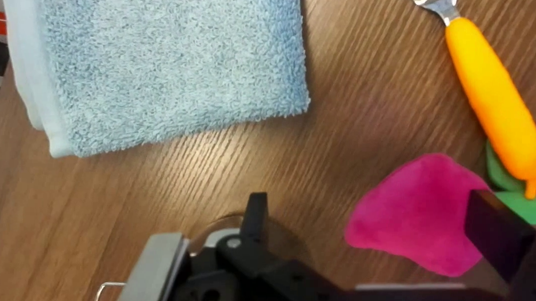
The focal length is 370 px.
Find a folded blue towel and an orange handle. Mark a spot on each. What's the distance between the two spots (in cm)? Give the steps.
Folded blue towel: at (176, 59), depth: about 19.8 cm
Orange handle: at (496, 98), depth: about 17.6 cm
Gap across the image: about 16.3 cm
Depth gap = 19.8 - 17.6 = 2.2 cm
Total distance = sqrt(gap across the image^2 + depth gap^2) = sqrt(16.3^2 + 2.2^2) = 16.4 cm
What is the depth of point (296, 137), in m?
0.217
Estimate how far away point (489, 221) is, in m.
0.136
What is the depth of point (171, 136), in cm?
20.3
